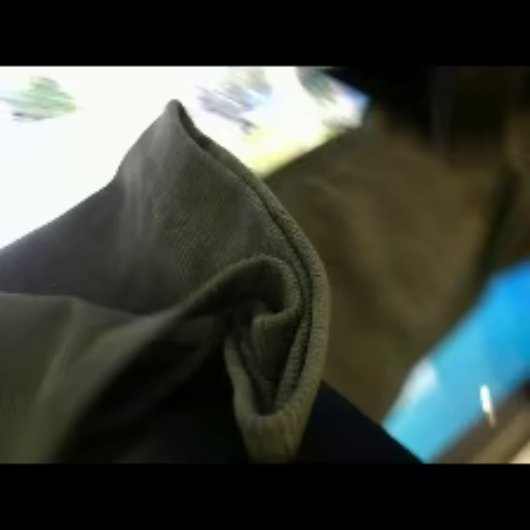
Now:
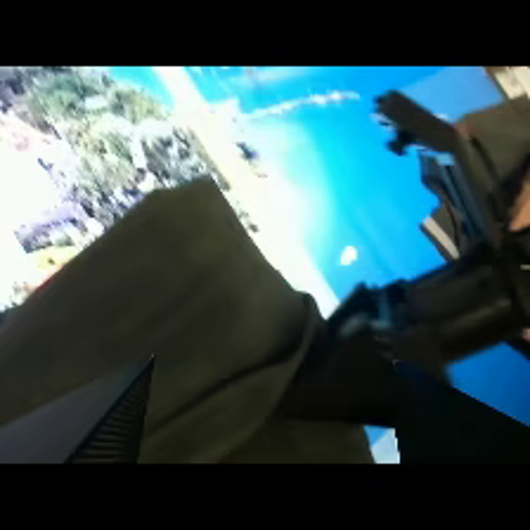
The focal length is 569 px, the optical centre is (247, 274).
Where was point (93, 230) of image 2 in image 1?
[269, 101]
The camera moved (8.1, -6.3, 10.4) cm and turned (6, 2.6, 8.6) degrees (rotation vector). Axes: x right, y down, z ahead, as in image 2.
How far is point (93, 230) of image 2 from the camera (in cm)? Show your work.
Same point in image 1: (269, 101)
Lens distortion: small
Without the rotation = (269, 101) rotated by (-6, -2.6, -8.6) degrees = (222, 165)
Disparity in x = 222 − 93 = 129 px
Pixels from centre = 222 − 247 = -25 px
Depth = (focal length × move right − pixels from centre × move ahead) / disparity = (569 × 8.1 − (-25) × 10.4) / 129 = (4608.9 − (-260)) / 129 = 4868.9 / 129 = 37.7 cm
